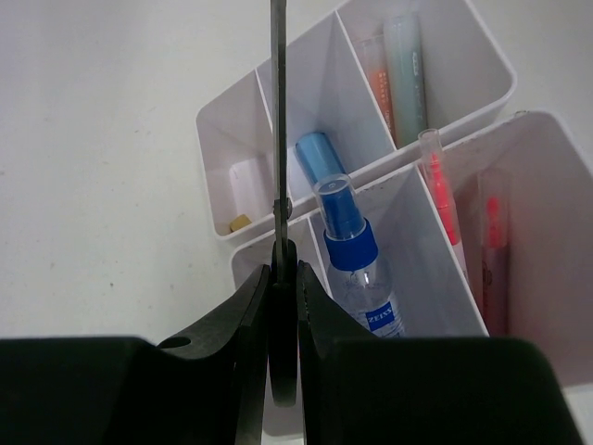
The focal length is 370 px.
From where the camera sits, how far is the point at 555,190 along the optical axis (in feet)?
0.452

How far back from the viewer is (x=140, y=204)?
297 millimetres

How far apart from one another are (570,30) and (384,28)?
0.727 feet

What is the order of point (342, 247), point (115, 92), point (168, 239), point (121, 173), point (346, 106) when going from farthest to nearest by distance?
point (115, 92) > point (121, 173) > point (168, 239) > point (346, 106) > point (342, 247)

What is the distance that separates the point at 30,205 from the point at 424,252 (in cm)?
32.2

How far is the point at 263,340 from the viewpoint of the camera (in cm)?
10.9

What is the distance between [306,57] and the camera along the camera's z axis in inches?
8.52

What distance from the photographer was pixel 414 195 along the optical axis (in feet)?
0.518

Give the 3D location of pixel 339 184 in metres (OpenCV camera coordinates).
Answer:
(0.018, -0.018, 0.158)

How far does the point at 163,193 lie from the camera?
29.8 centimetres

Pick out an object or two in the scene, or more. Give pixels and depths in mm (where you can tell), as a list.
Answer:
- blue highlighter (313, 153): 274 mm
- blue-capped bottle (352, 260): 164 mm
- tan eraser (241, 222)
- scissors (279, 139)
- green highlighter (406, 56): 200 mm

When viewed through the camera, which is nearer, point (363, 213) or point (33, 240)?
point (363, 213)

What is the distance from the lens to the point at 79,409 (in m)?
0.030

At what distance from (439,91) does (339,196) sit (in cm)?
9.1

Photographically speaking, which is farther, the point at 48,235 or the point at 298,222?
the point at 48,235

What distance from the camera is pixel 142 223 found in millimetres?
290

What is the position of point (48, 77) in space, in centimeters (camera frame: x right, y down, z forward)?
(-25.0, -14.8, 36.2)

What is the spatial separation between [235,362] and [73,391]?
38mm
